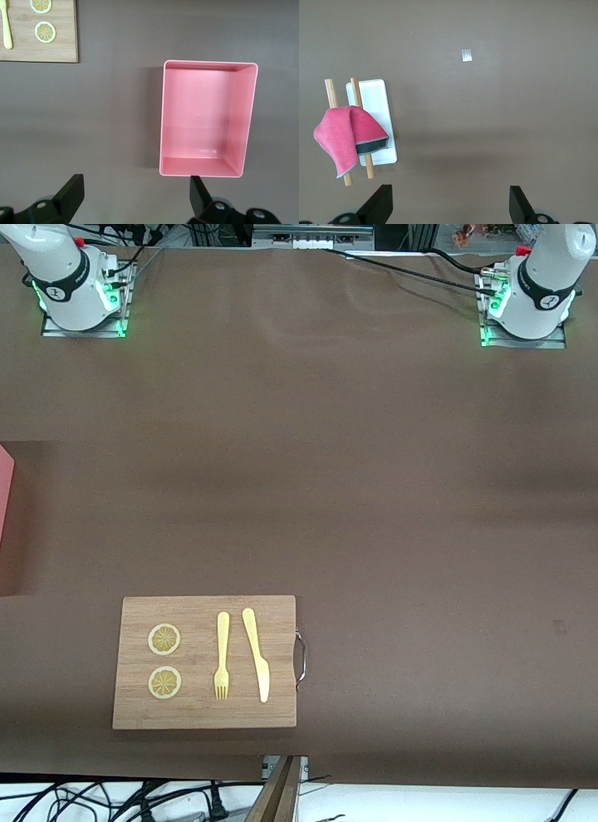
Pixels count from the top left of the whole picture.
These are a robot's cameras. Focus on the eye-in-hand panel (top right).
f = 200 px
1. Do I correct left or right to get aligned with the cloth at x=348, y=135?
Confirmed: left.
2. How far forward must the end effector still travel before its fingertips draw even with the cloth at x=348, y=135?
25.3 cm from the fingertips.
